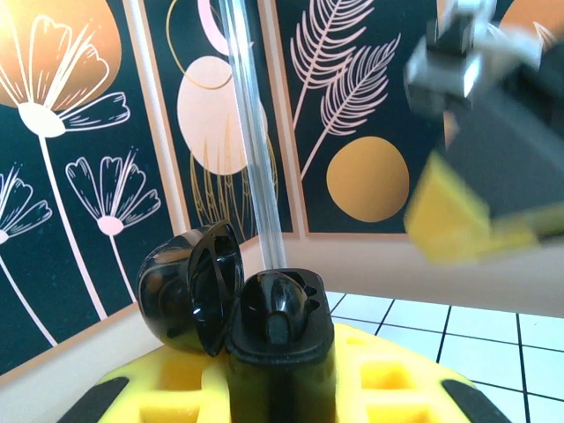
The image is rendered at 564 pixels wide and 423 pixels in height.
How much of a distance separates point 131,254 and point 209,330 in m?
0.55

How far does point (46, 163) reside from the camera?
0.46 meters

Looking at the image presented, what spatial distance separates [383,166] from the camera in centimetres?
70.4

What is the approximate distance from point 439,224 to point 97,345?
0.54 meters

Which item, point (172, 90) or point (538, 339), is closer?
point (538, 339)

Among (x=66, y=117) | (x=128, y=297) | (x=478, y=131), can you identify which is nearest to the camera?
(x=478, y=131)

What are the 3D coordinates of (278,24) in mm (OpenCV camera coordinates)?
(-3, -402, 736)

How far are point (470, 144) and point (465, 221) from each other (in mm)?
31

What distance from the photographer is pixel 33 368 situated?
0.45 meters

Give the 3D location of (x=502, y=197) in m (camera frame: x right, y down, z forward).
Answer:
(0.083, -0.006, 0.130)

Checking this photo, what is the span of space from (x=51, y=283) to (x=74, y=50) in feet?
1.08

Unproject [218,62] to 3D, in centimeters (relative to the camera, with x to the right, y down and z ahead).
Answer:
(-13.5, -32.7, 75.1)

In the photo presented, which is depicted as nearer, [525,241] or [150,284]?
[150,284]

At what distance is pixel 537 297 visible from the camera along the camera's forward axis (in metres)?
0.62

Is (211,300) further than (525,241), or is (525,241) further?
(525,241)

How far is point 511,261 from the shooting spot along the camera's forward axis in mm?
625

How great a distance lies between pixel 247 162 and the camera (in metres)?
0.83

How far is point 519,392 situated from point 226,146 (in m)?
0.65

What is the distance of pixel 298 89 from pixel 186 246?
0.73m

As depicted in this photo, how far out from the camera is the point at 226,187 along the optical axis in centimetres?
77.0

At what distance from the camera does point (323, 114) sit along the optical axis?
0.74 metres

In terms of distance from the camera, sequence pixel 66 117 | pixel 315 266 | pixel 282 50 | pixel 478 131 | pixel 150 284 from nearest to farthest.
pixel 150 284 → pixel 478 131 → pixel 66 117 → pixel 282 50 → pixel 315 266

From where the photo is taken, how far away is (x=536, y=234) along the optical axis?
7.56 inches
